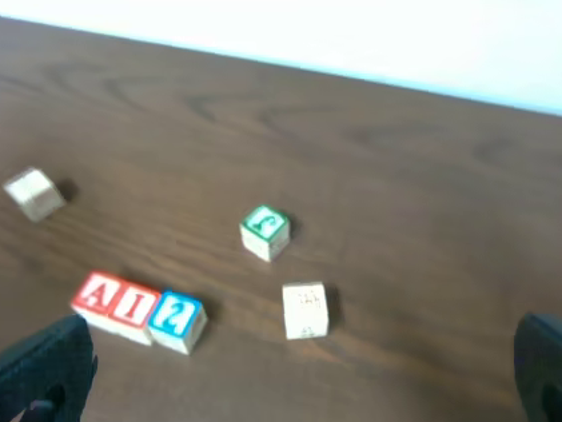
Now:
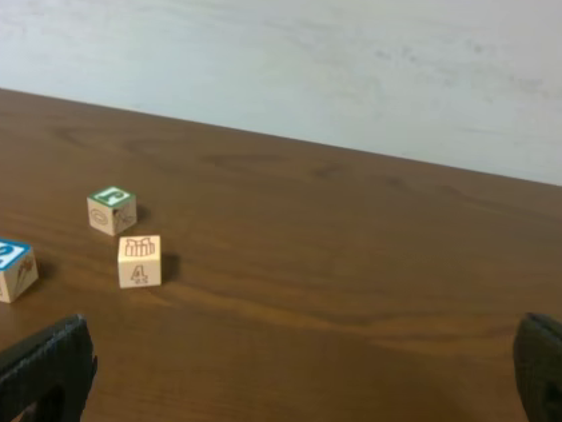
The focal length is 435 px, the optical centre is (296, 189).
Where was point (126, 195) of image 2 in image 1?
[279, 222]
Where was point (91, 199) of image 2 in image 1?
[244, 227]
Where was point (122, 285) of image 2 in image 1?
[288, 335]
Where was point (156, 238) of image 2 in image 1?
[320, 289]
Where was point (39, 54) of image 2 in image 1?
out of view
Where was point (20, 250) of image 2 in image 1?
[192, 308]
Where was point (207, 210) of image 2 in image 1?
[360, 219]
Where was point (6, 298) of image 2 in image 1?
[184, 350]
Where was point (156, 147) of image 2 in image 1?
[294, 119]
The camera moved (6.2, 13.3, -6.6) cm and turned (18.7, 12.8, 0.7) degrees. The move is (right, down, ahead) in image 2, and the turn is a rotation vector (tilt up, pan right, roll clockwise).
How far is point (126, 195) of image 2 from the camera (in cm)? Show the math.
Same point in image 1: (279, 222)
Lens distortion: small
With the camera's turn undone = (279, 222) rotated by (-18.7, -12.8, -0.7) degrees = (174, 380)
Disparity in y = 380 − 195 = 185 px
Pixels from centre = 380 − 189 = 191 px
Depth = (focal length × move down − pixels from centre × move ahead) ÷ disparity = (435 × 13.3 − 191 × (-6.6)) ÷ 185 = (5785.5 − (-1260.6)) ÷ 185 = 7046.1 ÷ 185 = 38.1 cm
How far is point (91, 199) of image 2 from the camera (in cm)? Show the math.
Same point in image 1: (244, 227)
Lens distortion: small
With the camera's turn undone = (244, 227) rotated by (-18.7, -12.8, -0.7) degrees = (132, 389)
Disparity in y = 389 − 199 = 190 px
Pixels from centre = 389 − 189 = 200 px
Depth = (focal length × move down − pixels from centre × move ahead) ÷ disparity = (435 × 13.3 − 200 × (-6.6)) ÷ 190 = (5785.5 − (-1320)) ÷ 190 = 7105.5 ÷ 190 = 37.4 cm
